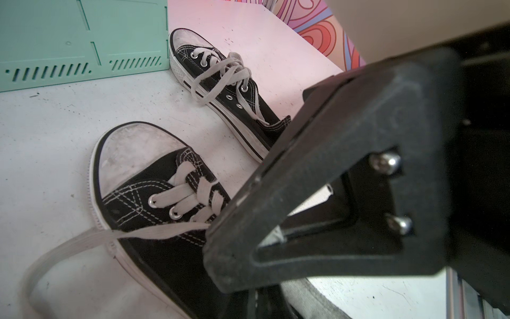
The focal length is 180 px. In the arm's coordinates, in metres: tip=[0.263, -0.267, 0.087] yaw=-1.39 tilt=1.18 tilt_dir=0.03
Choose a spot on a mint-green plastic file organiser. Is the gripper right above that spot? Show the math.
Mint-green plastic file organiser: at (68, 41)
Spot straight below the gripper: (256, 257)
Error right in the image ≈ -0.184 m
Error up in the image ≈ 0.171 m
Image right, in the arm's axes = (cos(yaw), sin(yaw)) = (cos(-1.39), sin(-1.39)) = (0.180, -0.984)
Image up, in the arm's axes = (-sin(yaw), cos(yaw)) = (0.984, 0.180)
Move = error right × image right + error up × image up = -0.184 × (0.180, -0.984) + 0.171 × (0.984, 0.180) = (0.135, 0.212) m
Target = tip + move = (0.263, -0.267) + (0.135, 0.212) = (0.398, -0.055) m
Distance to move = √(0.135² + 0.212²) = 0.251 m
Lined up (within 0.02 m)? 0.251 ≥ 0.02, so no
